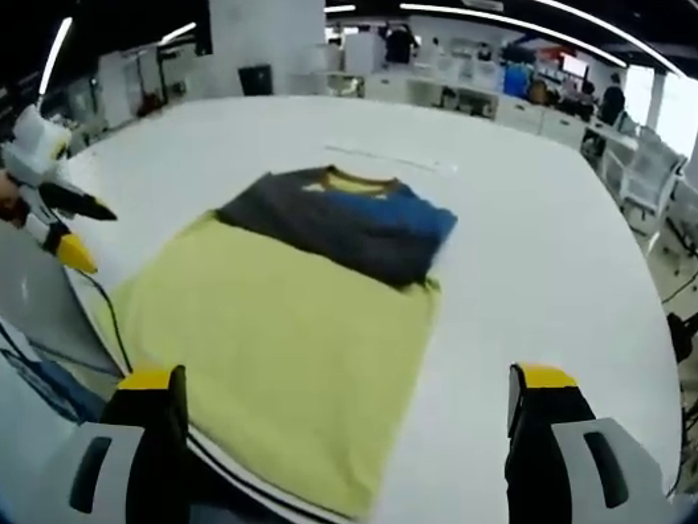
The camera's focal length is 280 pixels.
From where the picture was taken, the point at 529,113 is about 1.645 metres away.
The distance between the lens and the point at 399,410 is 0.198 metres.
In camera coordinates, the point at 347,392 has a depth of 0.212 metres.
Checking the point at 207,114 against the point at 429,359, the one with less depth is the point at 429,359.
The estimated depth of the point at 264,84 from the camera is 2.348 metres.
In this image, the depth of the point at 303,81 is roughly 2.659 metres.
